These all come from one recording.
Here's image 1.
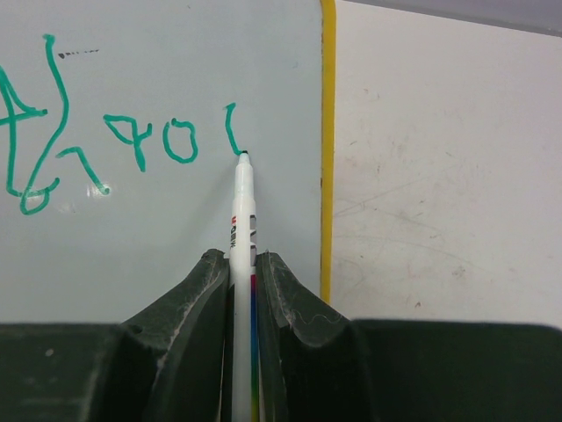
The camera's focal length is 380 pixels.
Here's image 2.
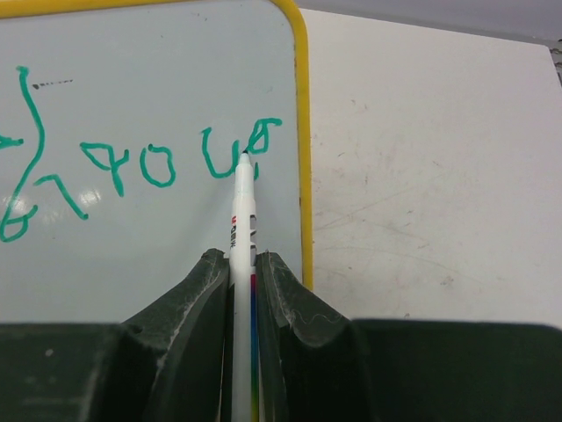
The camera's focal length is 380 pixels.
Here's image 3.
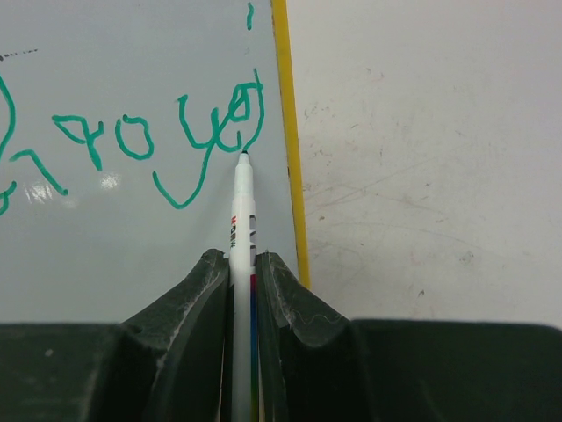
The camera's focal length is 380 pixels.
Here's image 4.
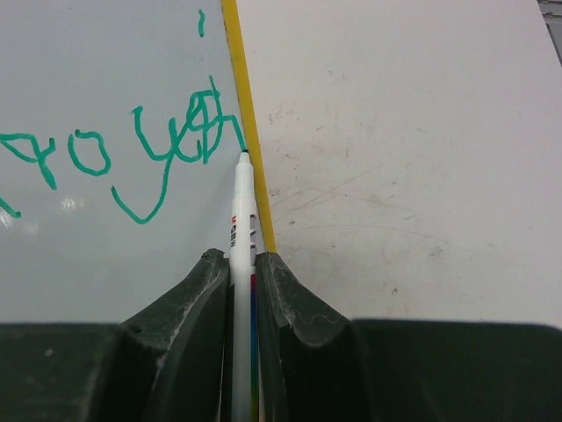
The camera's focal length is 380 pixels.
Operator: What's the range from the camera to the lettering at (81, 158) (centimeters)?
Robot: About 14.8cm
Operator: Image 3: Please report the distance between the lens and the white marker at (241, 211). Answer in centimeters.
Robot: About 14.2cm
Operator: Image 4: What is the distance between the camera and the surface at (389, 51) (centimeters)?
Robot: About 45.8cm
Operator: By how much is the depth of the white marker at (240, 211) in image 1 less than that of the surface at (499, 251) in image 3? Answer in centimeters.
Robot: 20.6cm
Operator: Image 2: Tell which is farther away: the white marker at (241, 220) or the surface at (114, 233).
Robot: The surface at (114, 233)
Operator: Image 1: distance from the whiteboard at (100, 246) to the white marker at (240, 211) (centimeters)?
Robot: About 7.8cm
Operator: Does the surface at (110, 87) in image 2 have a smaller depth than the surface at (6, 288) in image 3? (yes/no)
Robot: Yes
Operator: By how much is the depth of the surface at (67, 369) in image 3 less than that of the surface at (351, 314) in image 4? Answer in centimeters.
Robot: 29.2cm
